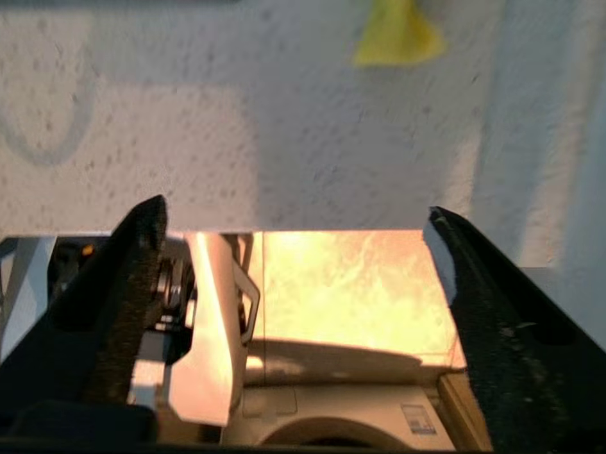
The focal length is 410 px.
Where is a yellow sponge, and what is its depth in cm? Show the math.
Pixel: (403, 40)
Edges: (363, 33), (439, 33)
Size in the image = 439 - 363 = 76 px
Physical size ≈ 3.4 cm
Depth = focal length × physical size / size in the image = 410 × 3.4 / 76 = 18.3 cm
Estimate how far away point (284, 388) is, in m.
1.326
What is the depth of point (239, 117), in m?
0.190
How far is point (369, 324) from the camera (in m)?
1.208
